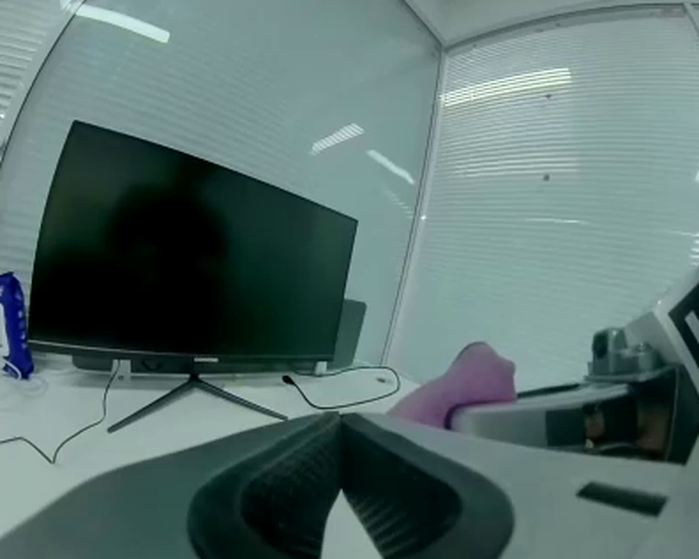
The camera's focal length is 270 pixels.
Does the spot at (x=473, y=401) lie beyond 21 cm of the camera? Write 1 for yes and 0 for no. 0
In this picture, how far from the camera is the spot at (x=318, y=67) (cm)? 69.4 cm
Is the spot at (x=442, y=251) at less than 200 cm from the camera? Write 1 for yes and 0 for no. 1
